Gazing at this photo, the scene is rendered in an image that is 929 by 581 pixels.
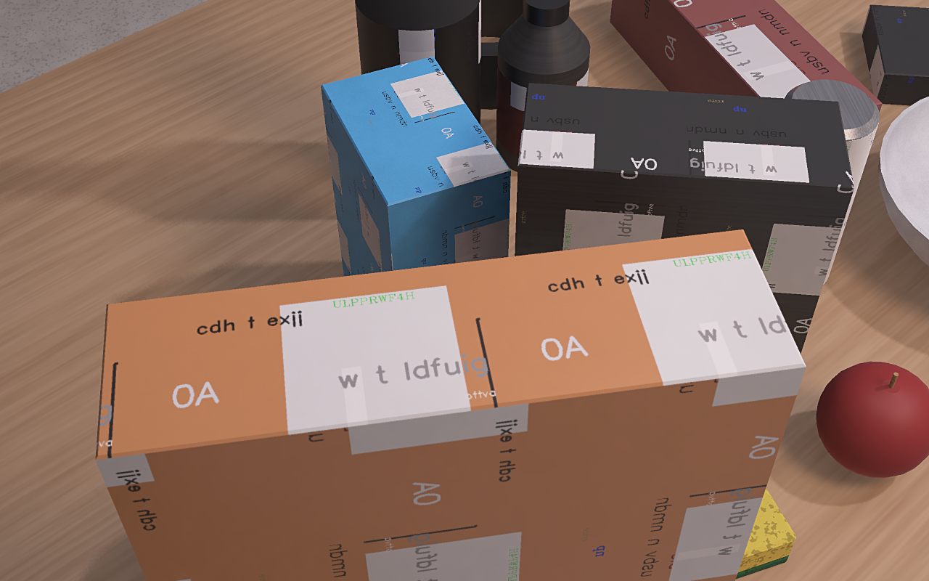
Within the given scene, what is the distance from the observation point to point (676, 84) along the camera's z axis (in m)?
0.858

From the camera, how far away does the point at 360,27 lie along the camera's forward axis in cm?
69.6

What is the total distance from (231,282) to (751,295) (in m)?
0.458

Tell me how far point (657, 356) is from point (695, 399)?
0.055 feet

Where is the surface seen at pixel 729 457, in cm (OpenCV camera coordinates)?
(8.2, 5.2, 36.0)

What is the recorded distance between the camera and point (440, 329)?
34.1 centimetres

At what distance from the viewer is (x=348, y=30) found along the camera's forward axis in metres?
0.929

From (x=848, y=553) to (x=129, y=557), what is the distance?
377 millimetres

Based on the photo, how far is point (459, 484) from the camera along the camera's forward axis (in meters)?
0.347

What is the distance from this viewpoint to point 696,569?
1.348 feet

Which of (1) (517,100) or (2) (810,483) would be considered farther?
(1) (517,100)

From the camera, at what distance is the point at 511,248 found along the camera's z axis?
2.497ft

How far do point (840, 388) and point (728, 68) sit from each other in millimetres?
261

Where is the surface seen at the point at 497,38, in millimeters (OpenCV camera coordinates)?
(26, -200, 920)

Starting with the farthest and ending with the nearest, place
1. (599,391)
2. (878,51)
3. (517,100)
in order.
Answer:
(878,51)
(517,100)
(599,391)

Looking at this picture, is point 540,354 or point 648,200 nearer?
point 540,354

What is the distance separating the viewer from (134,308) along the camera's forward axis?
13.66 inches
